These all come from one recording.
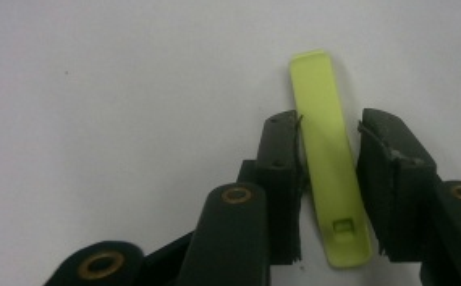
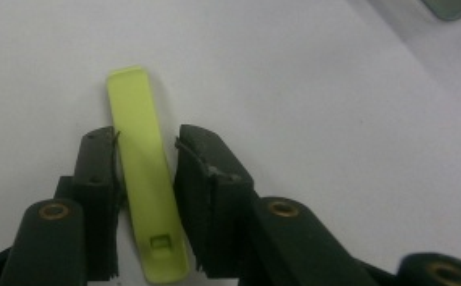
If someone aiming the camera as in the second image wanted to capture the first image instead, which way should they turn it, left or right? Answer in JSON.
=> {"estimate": "left"}
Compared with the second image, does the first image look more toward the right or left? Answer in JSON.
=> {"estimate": "left"}
